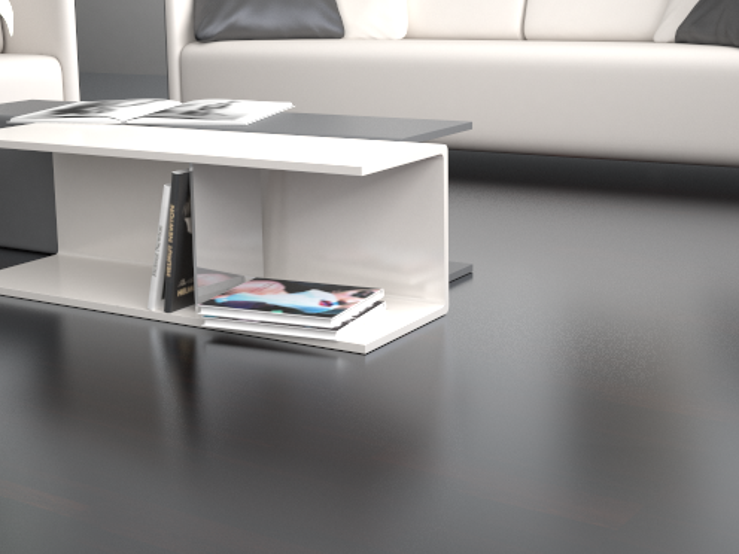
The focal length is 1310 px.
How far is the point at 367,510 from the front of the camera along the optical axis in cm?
157

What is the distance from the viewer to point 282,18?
4.59 m

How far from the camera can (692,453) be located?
1738mm

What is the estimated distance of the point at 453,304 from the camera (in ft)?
8.17

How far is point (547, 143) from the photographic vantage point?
392 cm

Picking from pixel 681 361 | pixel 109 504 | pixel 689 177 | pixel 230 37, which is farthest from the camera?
pixel 230 37

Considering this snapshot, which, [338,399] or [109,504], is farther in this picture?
[338,399]

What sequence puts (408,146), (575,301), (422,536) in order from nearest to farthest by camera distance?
(422,536) < (408,146) < (575,301)

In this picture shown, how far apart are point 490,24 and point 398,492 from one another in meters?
3.16

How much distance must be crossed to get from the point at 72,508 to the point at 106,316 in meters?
0.89

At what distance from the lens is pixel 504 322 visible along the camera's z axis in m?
2.36

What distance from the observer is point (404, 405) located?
1.93 m

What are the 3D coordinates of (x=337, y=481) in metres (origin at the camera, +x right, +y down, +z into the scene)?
(-0.04, 0.26, 1.66)

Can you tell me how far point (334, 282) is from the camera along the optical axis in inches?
99.6

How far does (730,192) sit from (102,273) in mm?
1794

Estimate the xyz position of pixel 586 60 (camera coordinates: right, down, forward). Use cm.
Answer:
(63, -63, 380)

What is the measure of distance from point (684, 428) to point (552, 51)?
222 centimetres

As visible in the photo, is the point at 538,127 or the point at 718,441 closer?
the point at 718,441

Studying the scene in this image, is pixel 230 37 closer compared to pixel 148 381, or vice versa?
pixel 148 381

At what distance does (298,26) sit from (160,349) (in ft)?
8.46

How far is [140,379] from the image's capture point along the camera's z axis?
207 centimetres

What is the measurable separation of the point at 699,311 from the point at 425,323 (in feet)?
1.65

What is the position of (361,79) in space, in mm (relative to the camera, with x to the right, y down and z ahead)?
(-27, -637, 4198)
